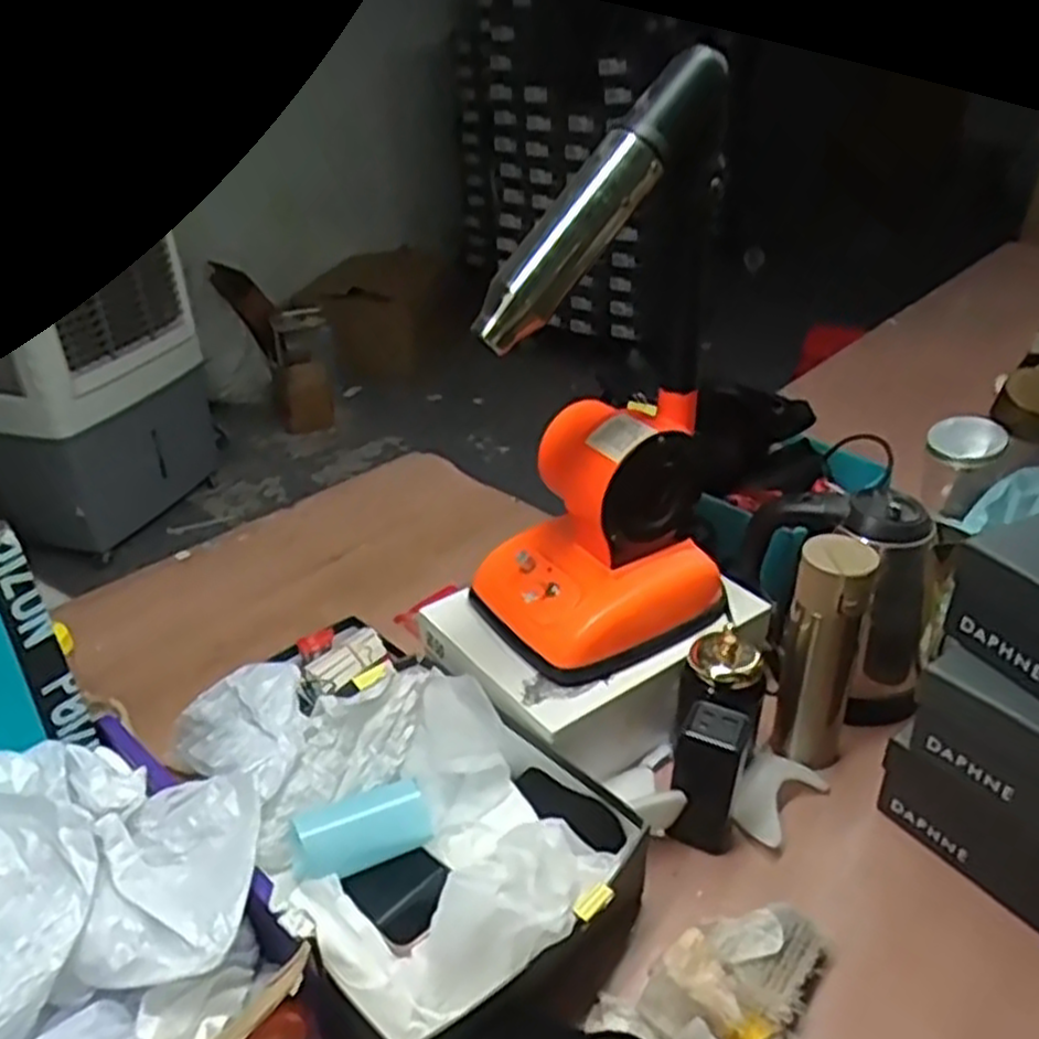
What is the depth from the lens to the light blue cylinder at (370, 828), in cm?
71.5
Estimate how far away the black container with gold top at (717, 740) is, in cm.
78.3
